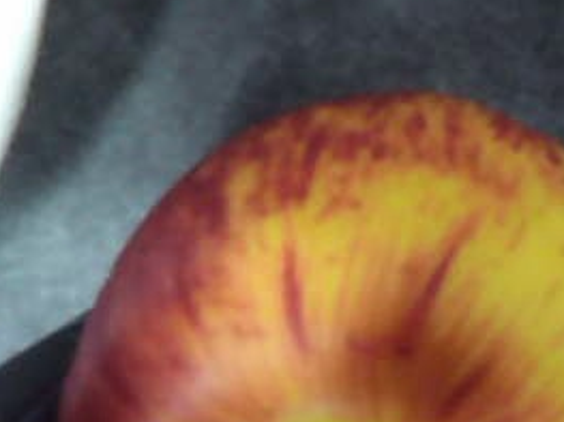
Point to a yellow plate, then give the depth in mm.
This photo doesn't show any yellow plate.

Depth estimate for the spot at pixel 189,16, please. Measure in mm. A rough figure will do. Reply in plain English.
I'd estimate 138 millimeters.

What depth does the camera see the apple seen at 391,352 at? Measure in mm. A rough figure will do. Reply in plain English.
Roughly 83 millimeters from the viewpoint.

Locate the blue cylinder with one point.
I don't see the blue cylinder anywhere in the frame.

